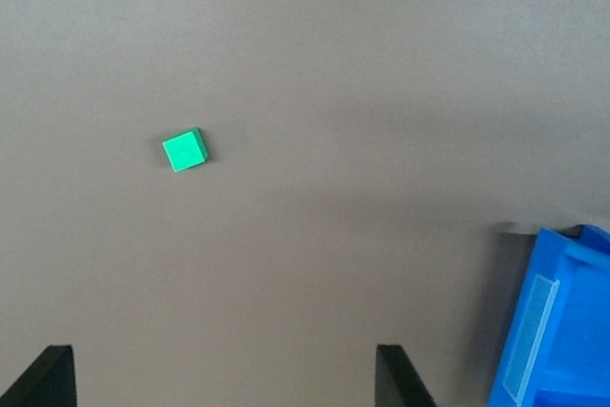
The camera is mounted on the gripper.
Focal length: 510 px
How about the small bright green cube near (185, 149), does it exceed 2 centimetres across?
yes

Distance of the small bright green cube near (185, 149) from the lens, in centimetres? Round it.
approximately 54 centimetres

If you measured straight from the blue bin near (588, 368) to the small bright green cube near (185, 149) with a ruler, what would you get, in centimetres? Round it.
approximately 55 centimetres

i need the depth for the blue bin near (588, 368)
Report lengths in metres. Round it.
approximately 0.62 metres

